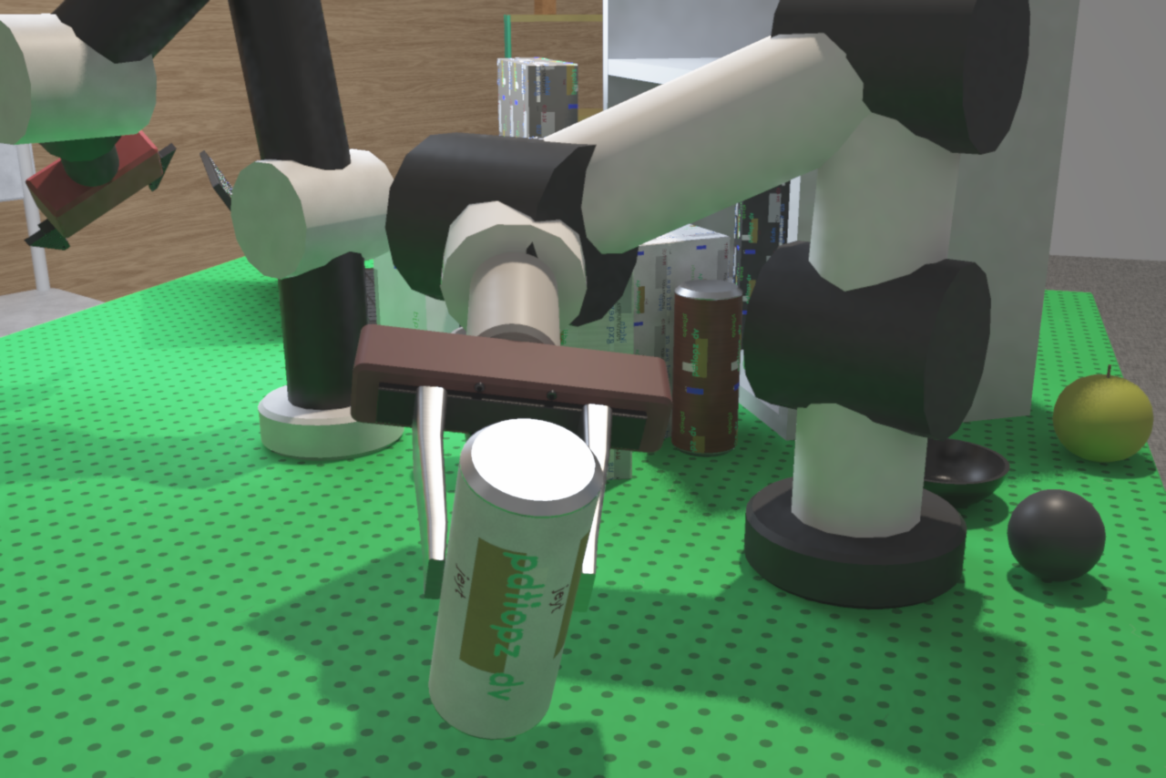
### If you measured straight from the can seen at <706, 367> to the ball seen at <1056, 535> with a ruler, what would you get? Give it in millimeters. Return JSON.
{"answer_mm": 296}

### From this vantage point, how far off is the can seen at <706, 367>? Give it in millimeters. Return JSON.
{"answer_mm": 903}

### camera distance: the spot at pixel <735, 7> less than the ball seen at <1056, 535>? Return JSON.
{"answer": false}

### Camera-to-spot at pixel <980, 417> range? Give it in millimeters. Return JSON.
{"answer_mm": 1011}

### Range to the spot at pixel <702, 343>? Give it in millimeters. Return JSON.
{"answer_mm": 898}

